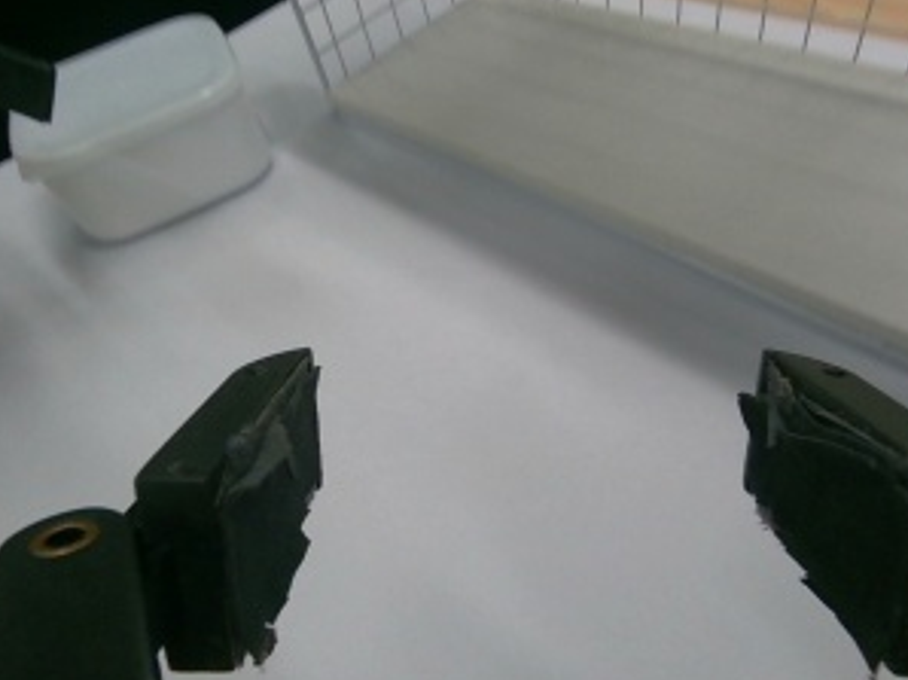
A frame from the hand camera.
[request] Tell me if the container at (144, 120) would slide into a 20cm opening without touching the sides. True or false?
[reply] true
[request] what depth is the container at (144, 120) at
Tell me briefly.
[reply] I'd estimate 33.4cm.
